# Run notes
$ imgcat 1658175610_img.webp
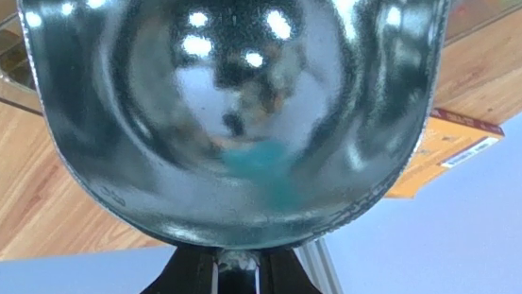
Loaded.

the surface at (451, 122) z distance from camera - 0.569 m
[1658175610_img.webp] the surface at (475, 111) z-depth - 0.601 m
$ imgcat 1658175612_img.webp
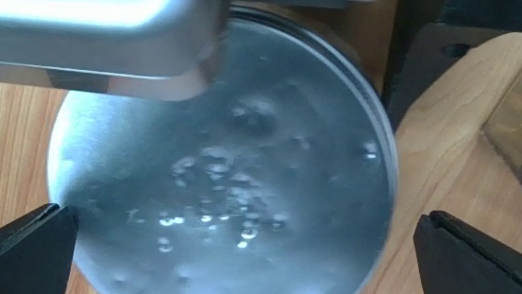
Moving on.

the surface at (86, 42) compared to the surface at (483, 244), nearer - The surface at (86, 42)
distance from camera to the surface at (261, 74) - 0.138 m
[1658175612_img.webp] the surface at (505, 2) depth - 0.115 m
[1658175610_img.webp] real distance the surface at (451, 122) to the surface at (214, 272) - 0.506 m
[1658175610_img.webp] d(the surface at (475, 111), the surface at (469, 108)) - 0.021 m
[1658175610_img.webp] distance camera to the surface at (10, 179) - 0.432 m
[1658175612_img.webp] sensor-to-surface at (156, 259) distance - 0.149 m
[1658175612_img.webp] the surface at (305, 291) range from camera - 0.146 m
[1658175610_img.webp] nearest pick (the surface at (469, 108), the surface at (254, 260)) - The surface at (254, 260)
